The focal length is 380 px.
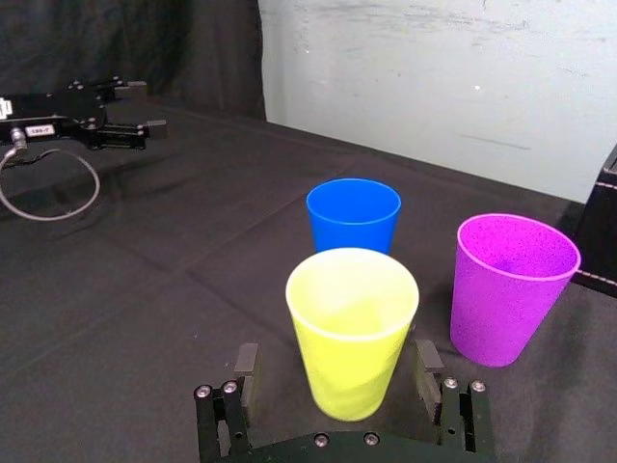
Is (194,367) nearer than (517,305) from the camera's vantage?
No

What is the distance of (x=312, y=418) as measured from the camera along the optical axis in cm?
21.5

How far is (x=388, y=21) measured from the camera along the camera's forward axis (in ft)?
2.347

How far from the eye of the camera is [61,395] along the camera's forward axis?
23.0 cm

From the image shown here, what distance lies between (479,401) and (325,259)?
0.097 metres

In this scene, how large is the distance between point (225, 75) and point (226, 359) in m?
0.826

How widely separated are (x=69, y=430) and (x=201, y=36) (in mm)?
857

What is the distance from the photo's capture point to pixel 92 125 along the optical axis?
1.168ft

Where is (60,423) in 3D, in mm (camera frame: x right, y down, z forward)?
(-144, 107, 215)

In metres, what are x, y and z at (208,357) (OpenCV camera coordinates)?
(-0.069, 0.080, 0.252)

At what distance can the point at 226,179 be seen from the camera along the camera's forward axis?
0.477 m

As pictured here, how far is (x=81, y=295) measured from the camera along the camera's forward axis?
0.304 metres

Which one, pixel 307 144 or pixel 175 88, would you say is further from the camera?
pixel 175 88

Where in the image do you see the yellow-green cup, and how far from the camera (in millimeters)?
[352, 323], 225 millimeters

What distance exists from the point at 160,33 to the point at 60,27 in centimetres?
18.3

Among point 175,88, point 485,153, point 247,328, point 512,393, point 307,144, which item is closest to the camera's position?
point 512,393

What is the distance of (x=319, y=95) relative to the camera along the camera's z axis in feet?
2.946

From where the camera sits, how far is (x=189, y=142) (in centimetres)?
59.2
